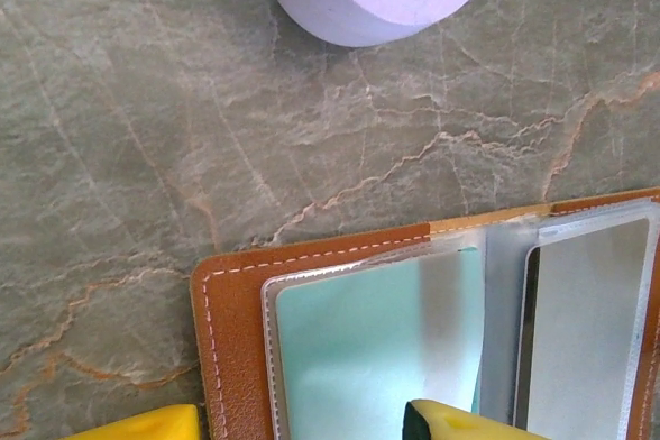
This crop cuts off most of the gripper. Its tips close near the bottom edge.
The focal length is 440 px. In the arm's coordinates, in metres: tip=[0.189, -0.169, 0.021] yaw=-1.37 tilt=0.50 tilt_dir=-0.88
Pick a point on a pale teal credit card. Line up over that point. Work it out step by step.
Pale teal credit card: at (374, 339)
Going straight down, the gripper lands at: (294, 417)
Offset right in the image ≈ 0.019 m
Offset up in the image ≈ 0.014 m
Image right, in the arm's axes = (cos(yaw), sin(yaw)) = (cos(-1.37), sin(-1.37)) = (0.199, -0.980)
Image up, in the arm's axes = (-sin(yaw), cos(yaw)) = (0.980, 0.199)
Move = offset right × image right + offset up × image up = 0.019 × (0.199, -0.980) + 0.014 × (0.980, 0.199) = (0.018, -0.016) m
Target = tip + move = (0.189, -0.169) + (0.018, -0.016) = (0.207, -0.185) m
Length of the move = √(0.018² + (-0.016)²) = 0.024 m
Lined up to begin with (within 0.02 m)? 0.024 ≥ 0.02, so no
